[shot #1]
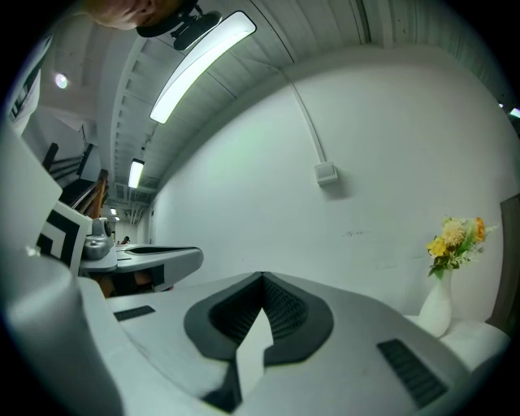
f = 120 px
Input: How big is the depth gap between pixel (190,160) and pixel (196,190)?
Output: 26.2 centimeters
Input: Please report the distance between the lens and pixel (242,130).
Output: 89.5 centimeters
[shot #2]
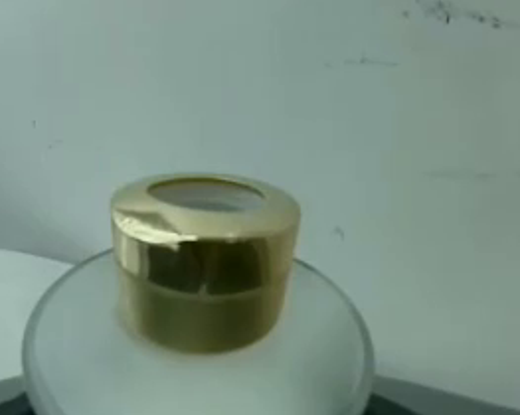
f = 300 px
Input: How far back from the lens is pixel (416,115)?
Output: 22.7 centimeters
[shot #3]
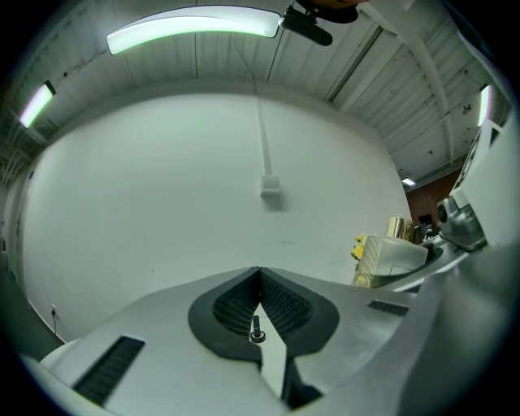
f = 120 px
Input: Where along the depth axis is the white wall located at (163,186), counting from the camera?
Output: 48.4 centimeters
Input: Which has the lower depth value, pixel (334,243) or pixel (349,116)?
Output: pixel (334,243)
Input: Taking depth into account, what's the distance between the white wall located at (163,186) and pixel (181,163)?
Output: 14.1 centimeters
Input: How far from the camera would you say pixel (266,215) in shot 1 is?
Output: 65.0 centimeters
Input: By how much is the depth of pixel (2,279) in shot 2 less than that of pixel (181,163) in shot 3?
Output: 20.1 centimeters
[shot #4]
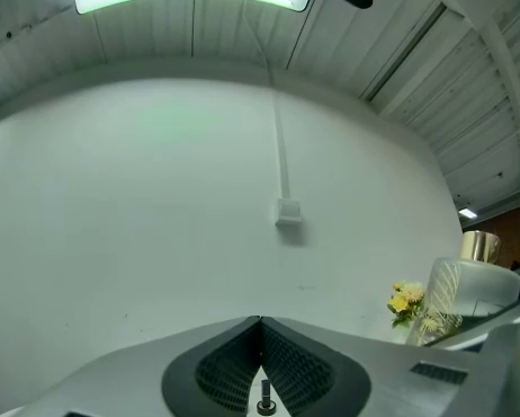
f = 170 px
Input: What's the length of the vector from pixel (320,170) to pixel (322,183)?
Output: 7.3 centimeters
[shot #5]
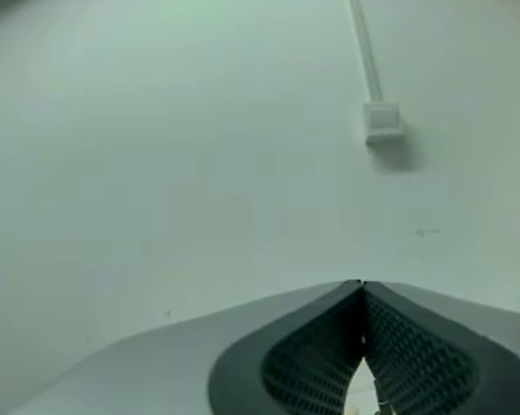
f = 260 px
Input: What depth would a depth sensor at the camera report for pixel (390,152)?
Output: 53.7 centimeters
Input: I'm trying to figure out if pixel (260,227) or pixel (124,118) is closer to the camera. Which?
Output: pixel (260,227)
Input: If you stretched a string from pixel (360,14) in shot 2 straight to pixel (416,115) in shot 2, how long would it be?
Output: 9.2 centimeters
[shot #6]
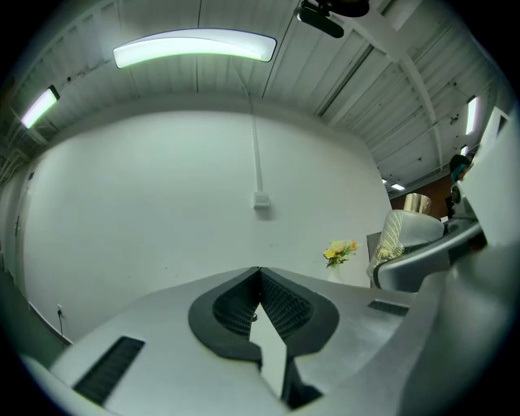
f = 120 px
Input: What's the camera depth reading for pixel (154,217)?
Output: 55.9 centimeters
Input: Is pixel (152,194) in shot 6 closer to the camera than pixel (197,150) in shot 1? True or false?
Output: true
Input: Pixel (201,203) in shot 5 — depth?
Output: 61.7 centimeters
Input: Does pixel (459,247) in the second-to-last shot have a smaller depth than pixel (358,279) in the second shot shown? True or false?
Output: false
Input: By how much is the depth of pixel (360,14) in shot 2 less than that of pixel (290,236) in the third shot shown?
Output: 31.7 centimeters
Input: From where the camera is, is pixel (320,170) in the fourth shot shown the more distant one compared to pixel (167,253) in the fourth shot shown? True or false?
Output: true
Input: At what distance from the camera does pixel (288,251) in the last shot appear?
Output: 69.0 centimeters
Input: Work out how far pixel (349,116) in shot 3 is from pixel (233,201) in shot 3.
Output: 179.9 centimeters
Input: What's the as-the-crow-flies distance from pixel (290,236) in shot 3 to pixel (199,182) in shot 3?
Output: 48.4 centimeters
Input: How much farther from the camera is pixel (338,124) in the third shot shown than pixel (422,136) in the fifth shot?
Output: 42.4 centimeters
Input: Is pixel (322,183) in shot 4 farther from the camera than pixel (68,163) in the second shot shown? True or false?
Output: true
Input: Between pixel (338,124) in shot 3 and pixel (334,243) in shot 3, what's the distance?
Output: 114.4 centimeters
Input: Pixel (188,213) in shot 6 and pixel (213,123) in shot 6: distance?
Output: 73.1 centimeters
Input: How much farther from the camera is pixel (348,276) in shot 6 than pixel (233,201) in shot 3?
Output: 21.7 centimeters
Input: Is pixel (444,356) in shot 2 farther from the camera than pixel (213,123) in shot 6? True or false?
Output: false
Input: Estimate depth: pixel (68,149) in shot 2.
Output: 39.4 centimeters
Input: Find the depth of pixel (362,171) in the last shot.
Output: 117.9 centimeters
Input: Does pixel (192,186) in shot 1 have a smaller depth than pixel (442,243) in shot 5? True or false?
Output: false
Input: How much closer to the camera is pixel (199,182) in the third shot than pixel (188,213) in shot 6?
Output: 9.1 centimeters
